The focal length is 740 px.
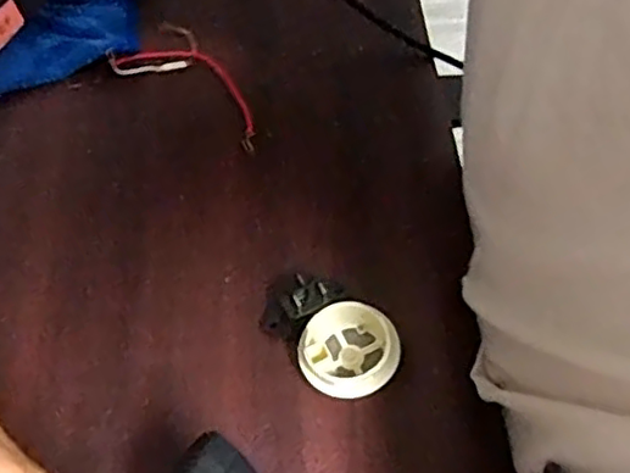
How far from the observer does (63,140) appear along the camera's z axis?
454 millimetres

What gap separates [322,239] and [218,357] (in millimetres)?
88

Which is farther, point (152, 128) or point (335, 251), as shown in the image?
point (152, 128)

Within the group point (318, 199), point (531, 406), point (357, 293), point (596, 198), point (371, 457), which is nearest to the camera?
point (596, 198)

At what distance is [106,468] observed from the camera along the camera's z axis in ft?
1.114

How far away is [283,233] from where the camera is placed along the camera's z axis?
1.368 ft

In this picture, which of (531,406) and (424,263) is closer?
(531,406)

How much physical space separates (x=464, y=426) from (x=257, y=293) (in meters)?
0.126

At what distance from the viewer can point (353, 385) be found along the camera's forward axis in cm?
34.5

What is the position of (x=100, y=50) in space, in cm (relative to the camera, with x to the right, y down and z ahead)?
(-14.0, -12.1, 47.4)

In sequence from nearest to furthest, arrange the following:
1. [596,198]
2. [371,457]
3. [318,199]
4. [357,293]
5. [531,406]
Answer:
[596,198]
[531,406]
[371,457]
[357,293]
[318,199]

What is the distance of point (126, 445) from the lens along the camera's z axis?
0.347 meters

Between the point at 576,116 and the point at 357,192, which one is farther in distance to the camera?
the point at 357,192

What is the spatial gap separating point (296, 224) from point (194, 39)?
0.520ft

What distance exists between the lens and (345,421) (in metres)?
0.356

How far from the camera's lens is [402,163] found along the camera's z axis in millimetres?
432

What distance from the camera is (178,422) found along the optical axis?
356 mm

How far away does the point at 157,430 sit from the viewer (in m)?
0.352

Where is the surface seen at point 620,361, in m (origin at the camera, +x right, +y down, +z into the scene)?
(0.085, 0.035, 0.208)

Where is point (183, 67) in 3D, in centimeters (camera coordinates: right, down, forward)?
(-8.6, -11.0, 47.8)

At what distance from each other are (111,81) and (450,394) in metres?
0.286

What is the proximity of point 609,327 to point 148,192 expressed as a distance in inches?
11.58
